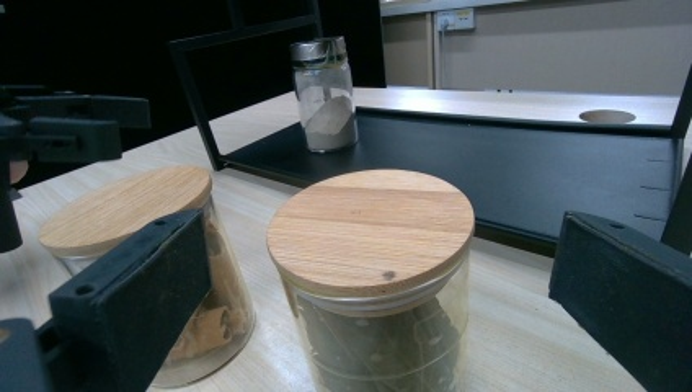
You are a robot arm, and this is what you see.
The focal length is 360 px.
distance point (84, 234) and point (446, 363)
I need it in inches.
6.7 in.

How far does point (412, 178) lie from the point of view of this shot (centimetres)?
17.4 cm.

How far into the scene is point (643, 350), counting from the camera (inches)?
2.7 in.

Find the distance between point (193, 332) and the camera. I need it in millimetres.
196 mm.

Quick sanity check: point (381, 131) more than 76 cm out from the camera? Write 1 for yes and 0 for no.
0

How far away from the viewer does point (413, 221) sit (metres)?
0.144 m.

